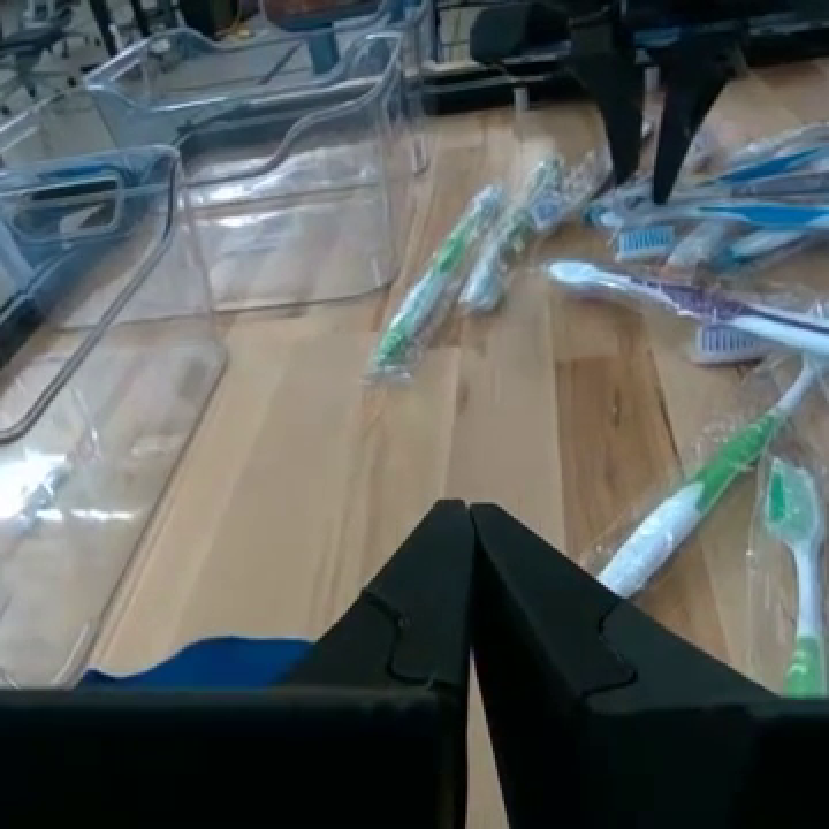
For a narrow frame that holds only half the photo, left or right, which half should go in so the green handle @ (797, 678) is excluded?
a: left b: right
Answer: a
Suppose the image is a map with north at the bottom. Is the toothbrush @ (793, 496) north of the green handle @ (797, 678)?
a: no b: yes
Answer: a
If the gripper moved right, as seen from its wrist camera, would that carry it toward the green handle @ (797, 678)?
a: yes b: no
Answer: a
